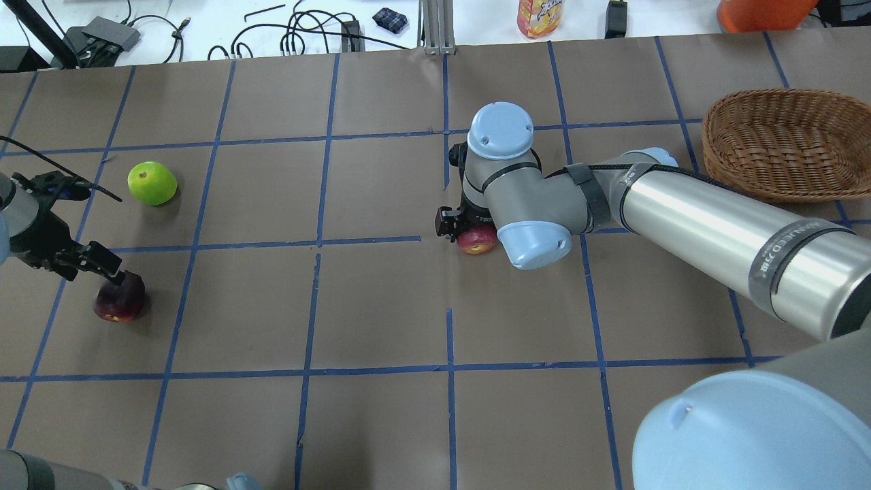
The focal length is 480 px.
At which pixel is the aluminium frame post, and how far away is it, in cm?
(438, 15), 97.6 cm
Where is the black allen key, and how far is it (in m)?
(275, 7), 1.285 m
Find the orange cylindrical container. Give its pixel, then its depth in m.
(734, 15), 1.105 m
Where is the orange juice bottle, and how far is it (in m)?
(535, 18), 1.162 m
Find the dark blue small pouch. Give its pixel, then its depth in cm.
(392, 22), 120.8 cm
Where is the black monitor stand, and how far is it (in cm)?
(12, 58), 116.2 cm
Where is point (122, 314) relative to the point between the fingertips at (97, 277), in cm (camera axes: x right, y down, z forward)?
3.3, 6.5, 1.4
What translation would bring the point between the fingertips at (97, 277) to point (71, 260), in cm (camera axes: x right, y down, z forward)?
1.6, -3.0, -7.9
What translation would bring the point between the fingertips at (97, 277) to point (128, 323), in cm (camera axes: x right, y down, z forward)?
2.4, 8.5, 4.4
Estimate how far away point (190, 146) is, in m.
1.003
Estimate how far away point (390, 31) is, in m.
1.214
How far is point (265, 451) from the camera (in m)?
0.746
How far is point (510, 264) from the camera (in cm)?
85.8
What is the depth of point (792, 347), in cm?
77.1
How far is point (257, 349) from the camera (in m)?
0.817
